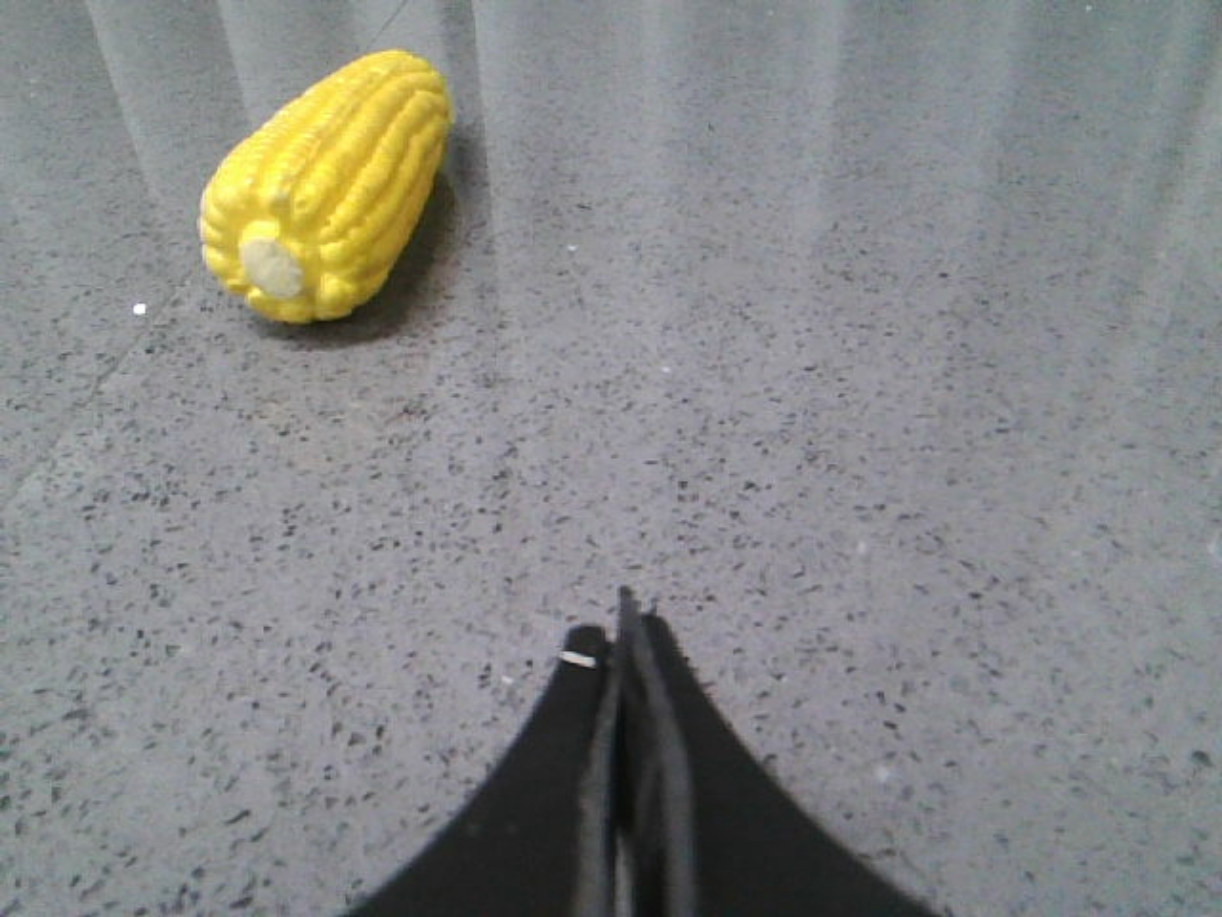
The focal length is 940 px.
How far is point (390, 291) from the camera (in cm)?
29.1
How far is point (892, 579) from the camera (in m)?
0.189
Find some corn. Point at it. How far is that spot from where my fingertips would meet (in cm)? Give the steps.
Where the fingertips would meet: pixel (629, 694), depth ~ 11.7 cm
Corn: pixel (346, 182), depth ~ 25.5 cm
Forward = object depth - fingertip depth = 25.5 - 11.7 = 13.8 cm
Right of the fingertips ~ -7.3 cm
Down from the fingertips ~ -10.0 cm
Distance = sqrt(forward**2 + right**2 + down**2) = sqrt(13.8**2 + (-7.3)**2 + (-10.0)**2) = 18.5 cm
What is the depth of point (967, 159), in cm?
37.3
